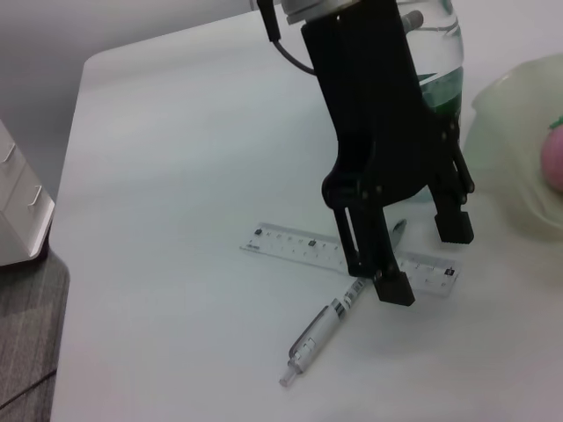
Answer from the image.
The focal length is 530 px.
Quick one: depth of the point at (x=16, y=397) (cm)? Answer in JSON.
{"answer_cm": 131.2}

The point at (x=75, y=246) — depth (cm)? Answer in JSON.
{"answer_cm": 44.4}

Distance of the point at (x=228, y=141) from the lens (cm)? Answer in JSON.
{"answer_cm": 52.0}

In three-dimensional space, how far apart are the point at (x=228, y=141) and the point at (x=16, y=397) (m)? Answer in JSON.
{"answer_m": 1.125}

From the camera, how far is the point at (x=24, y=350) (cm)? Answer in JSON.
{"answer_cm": 142.2}

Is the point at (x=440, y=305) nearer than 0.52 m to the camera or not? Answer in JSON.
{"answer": true}

